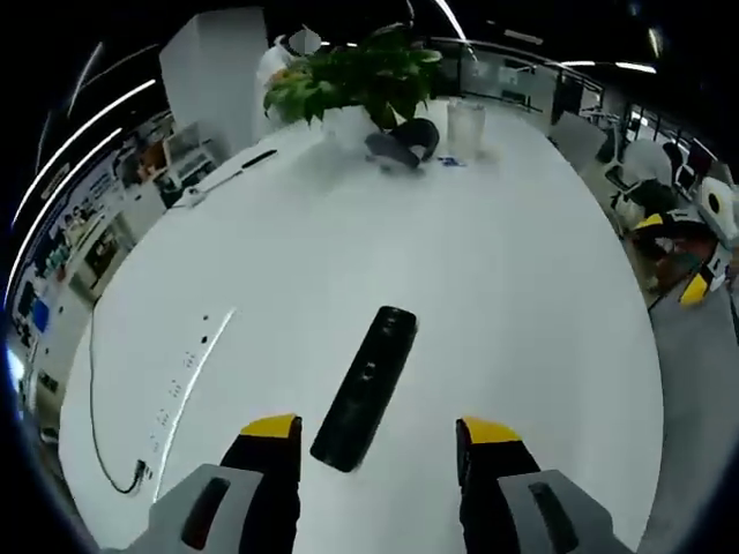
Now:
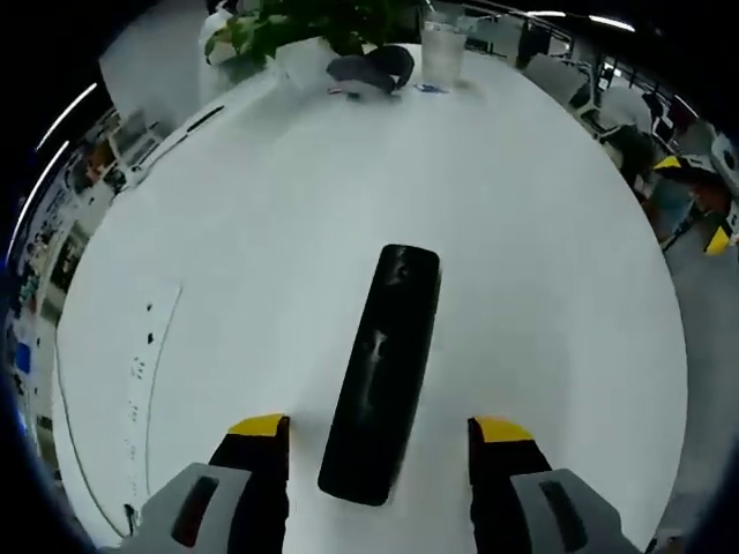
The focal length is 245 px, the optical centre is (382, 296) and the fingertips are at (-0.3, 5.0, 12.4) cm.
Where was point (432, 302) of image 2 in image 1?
[406, 347]
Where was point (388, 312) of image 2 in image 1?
[377, 349]
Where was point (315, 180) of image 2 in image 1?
[346, 241]
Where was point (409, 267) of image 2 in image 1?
[394, 322]
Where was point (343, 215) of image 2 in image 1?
[364, 272]
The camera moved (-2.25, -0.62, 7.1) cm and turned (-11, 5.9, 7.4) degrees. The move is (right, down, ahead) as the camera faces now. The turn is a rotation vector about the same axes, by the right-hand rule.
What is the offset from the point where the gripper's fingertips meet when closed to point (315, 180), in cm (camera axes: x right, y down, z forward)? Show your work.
Match in image 1: (346, 241)
Lens distortion: too large to triangulate
Depth ≈ 20.8 cm
Right of the camera ≈ -6.3 cm
Down from the camera ≈ -11.0 cm
Offset = (right, down, depth) − fingertips = (-6.3, -11.0, 20.8) − (-0.3, 5.0, 12.4) = (-6.0, -16.0, 8.4) cm
Would closing now pinch that exact spot? no
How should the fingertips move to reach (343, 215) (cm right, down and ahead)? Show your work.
Match in image 1: (364, 272)
Lens distortion: too large to triangulate
Depth ≈ 18.8 cm
Right of the camera ≈ -3.1 cm
Down from the camera ≈ -6.6 cm
Offset = (right, down, depth) − fingertips = (-3.1, -6.6, 18.8) − (-0.3, 5.0, 12.4) = (-2.8, -11.6, 6.4) cm
Would closing now pinch that exact spot? no
